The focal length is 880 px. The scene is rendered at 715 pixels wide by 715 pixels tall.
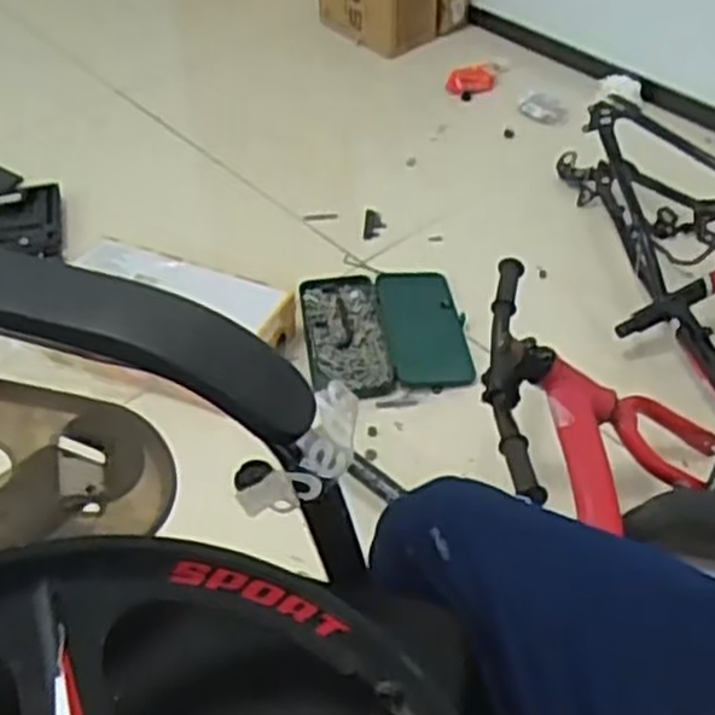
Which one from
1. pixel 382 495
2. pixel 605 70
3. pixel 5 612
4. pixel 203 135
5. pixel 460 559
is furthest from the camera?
pixel 605 70

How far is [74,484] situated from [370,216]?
1.128m

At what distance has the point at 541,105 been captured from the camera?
5.868 ft

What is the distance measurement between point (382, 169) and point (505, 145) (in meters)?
0.259

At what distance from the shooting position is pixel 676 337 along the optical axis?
1.306 meters

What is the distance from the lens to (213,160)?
1712mm

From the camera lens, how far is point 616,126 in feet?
4.674

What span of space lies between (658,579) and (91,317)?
0.367m

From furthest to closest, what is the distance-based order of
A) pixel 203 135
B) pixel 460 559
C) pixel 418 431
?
pixel 203 135, pixel 418 431, pixel 460 559

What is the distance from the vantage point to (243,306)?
4.441 feet

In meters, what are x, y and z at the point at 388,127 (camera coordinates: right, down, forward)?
(0.062, -0.463, 1.765)

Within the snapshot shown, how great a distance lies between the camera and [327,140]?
1705mm

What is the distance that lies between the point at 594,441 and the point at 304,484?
2.013 feet

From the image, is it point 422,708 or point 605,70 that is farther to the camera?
point 605,70

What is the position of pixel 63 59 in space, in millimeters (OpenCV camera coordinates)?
(-613, -621, 1846)

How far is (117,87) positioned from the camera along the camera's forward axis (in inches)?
72.89

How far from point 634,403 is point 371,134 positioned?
873 millimetres

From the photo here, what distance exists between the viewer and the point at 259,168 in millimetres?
1616

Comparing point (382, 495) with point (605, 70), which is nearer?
point (382, 495)

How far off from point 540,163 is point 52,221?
91.0 cm

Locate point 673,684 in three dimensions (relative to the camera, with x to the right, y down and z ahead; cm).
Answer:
(18.5, 19.2, 51.8)

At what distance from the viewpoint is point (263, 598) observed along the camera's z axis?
0.481 metres

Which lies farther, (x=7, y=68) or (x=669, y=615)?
(x=7, y=68)
